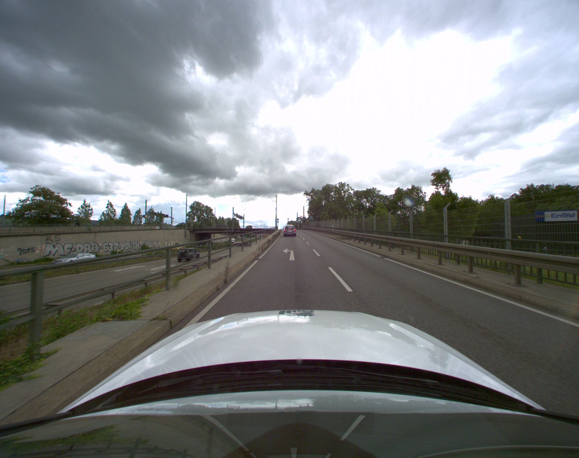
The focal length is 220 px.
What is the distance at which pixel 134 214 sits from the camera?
6536 centimetres

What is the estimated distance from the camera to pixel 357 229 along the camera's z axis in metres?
19.6

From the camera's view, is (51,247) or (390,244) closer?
(390,244)

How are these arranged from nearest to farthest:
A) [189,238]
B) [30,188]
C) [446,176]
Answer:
1. [446,176]
2. [30,188]
3. [189,238]

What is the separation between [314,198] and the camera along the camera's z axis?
2785 inches

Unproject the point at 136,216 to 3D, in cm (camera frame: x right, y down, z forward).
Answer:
(-4698, -324, 6472)

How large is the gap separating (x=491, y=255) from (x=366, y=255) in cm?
593

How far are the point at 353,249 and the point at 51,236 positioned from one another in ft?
137

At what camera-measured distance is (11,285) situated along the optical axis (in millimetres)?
14434

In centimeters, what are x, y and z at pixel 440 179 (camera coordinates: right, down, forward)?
(745, -244, 1100)

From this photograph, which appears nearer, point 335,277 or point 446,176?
point 335,277

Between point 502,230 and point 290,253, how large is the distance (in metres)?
8.93

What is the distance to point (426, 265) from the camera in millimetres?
7723

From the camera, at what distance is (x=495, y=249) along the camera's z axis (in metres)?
6.34

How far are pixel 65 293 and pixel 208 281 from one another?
1170 cm

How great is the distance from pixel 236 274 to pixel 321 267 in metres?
3.15

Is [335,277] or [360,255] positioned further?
[360,255]

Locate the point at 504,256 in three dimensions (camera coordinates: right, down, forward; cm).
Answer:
(520, 71, 533)

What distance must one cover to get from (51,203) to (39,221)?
144 inches

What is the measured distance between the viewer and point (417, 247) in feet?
29.9

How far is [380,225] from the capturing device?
58.4 feet

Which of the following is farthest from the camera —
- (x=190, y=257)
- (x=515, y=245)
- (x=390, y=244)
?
(x=190, y=257)

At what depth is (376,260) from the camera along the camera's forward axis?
9.74 m
